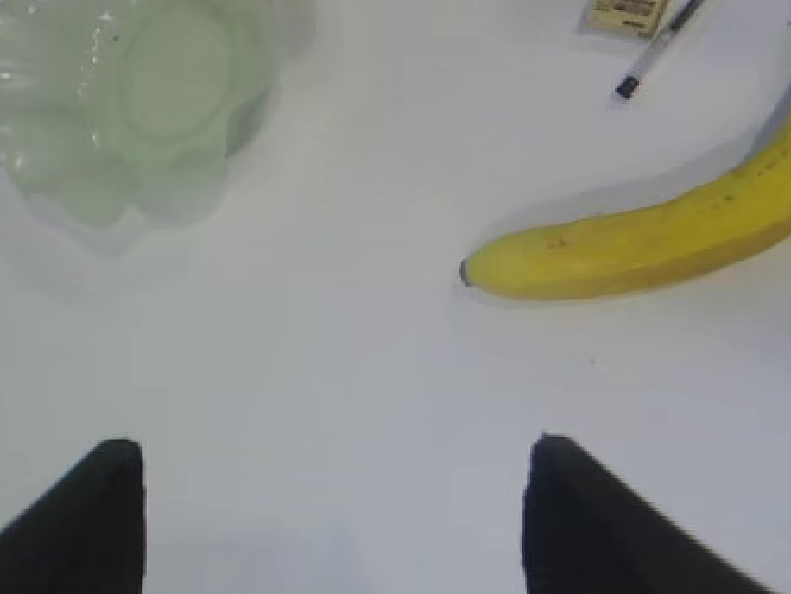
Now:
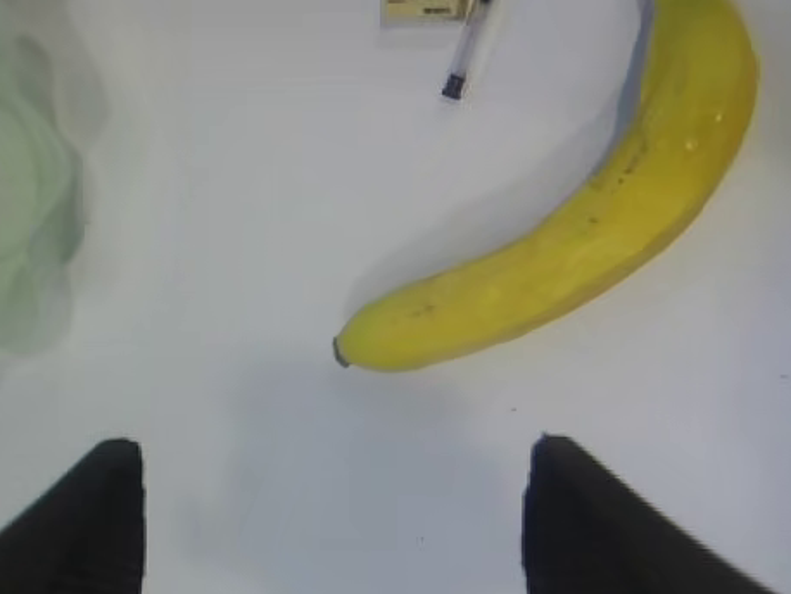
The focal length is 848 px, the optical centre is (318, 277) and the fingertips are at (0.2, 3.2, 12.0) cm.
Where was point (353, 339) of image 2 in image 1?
[480, 263]
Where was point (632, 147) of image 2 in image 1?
[775, 151]
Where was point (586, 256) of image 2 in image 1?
[714, 226]
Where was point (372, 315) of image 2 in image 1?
[504, 244]
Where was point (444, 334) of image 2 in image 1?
[568, 269]
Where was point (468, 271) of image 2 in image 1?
[604, 220]
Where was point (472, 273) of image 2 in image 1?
[607, 222]
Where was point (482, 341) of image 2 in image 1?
[600, 281]
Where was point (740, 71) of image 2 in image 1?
out of view
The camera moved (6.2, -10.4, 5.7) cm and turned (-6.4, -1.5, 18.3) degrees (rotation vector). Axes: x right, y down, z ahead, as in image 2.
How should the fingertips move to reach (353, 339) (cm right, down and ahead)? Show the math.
In image 1: (480, 263)
Lens distortion: small
With the camera's turn undone = (480, 263) rotated by (6.4, 1.5, -18.3) degrees = (477, 114)
Parallax in y = 114 - 339 = -225 px
Pixels from centre = 114 - 277 = -163 px
Depth = (focal length · move down - pixels from centre · move ahead) / parallax = (848 · (-10.4) - (-163) · 5.7) / (-225) = (-8819.2 - (-929.1)) / (-225) = -7890.1 / (-225) = 35.1 cm
Right of the camera = (x - centre x) · depth / focal length = (353 - 318) · 35.1 / 848 = 1.4 cm
Down from the camera = (y - centre y) · depth / focal length = (339 - 277) · 35.1 / 848 = 2.6 cm
Offset = (right, down, depth) - fingertips = (1.4, 2.6, 35.1) - (0.2, 3.2, 12.0) = (1.2, -0.6, 23.1) cm
Would the fingertips close on that exact spot? no
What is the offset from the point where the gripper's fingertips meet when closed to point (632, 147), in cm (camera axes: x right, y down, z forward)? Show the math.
In image 1: (775, 151)
Lens distortion: small
With the camera's turn undone = (775, 151) rotated by (6.4, 1.5, -18.3) degrees = (738, -98)
Parallax in y = -98 - 147 = -245 px
Pixels from centre = -98 - 277 = -375 px
Depth = (focal length · move down - pixels from centre · move ahead) / parallax = (848 · (-10.4) - (-375) · 5.7) / (-245) = (-8819.2 - (-2137.5)) / (-245) = -6681.7 / (-245) = 27.3 cm
Right of the camera = (x - centre x) · depth / focal length = (632 - 318) · 27.3 / 848 = 10.1 cm
Down from the camera = (y - centre y) · depth / focal length = (147 - 277) · 27.3 / 848 = -4.2 cm
Offset = (right, down, depth) - fingertips = (10.1, -4.2, 27.3) - (0.2, 3.2, 12.0) = (9.9, -7.4, 15.3) cm
Would the fingertips close on that exact spot? no
